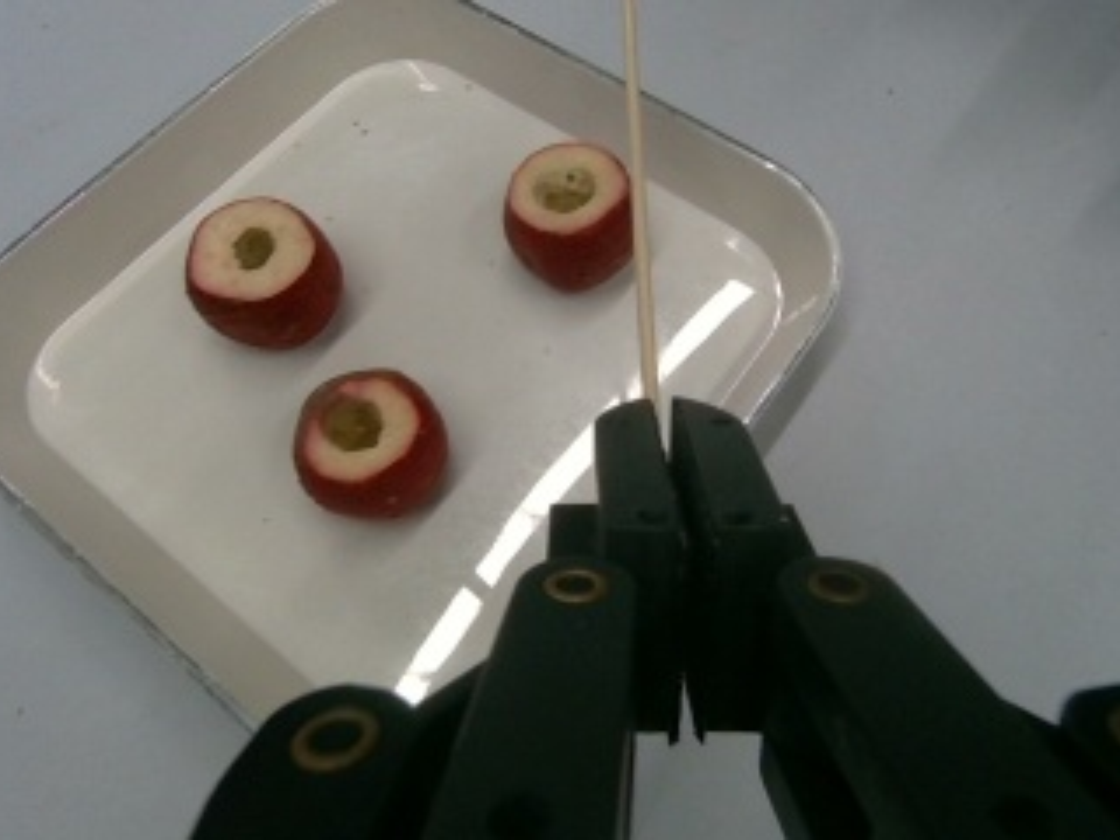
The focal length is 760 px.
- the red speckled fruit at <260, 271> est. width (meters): 0.030
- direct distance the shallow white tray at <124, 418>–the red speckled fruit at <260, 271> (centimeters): 4.7
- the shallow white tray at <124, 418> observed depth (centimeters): 16.5
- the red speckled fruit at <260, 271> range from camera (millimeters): 155
